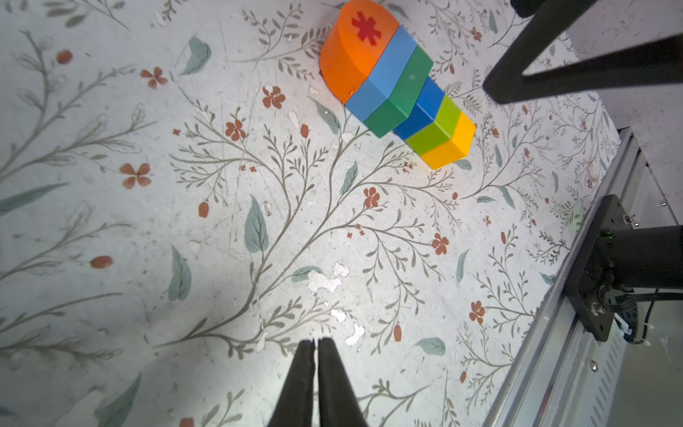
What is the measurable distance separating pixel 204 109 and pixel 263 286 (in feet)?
0.329

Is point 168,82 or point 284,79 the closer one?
point 168,82

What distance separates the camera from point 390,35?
0.578ft

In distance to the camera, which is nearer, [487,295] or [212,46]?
[212,46]

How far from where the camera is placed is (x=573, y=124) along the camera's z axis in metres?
0.369

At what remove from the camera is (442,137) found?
19.3 cm

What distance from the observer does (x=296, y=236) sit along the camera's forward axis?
0.150 m

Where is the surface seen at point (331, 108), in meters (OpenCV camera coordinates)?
(-0.009, -0.071, 0.177)

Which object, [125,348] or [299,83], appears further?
[299,83]

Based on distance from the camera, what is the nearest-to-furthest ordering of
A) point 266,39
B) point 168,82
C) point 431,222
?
point 168,82
point 266,39
point 431,222

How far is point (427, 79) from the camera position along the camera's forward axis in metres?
0.188

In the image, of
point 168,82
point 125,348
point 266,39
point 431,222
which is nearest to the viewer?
point 125,348

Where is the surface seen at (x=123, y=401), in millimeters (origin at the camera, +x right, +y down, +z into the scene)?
(-95, 77, 100)

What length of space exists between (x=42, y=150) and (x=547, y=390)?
38.5 centimetres

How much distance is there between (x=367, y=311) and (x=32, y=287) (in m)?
0.164

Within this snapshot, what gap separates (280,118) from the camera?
0.518 feet

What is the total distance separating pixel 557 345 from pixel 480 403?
11.7cm

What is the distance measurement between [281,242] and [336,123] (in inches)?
3.50

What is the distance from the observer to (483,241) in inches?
9.13

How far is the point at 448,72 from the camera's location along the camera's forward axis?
254 mm

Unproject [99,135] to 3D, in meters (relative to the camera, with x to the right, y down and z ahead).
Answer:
(-0.119, -0.036, 0.112)

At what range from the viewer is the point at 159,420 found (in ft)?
0.344

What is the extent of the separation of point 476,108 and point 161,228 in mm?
294
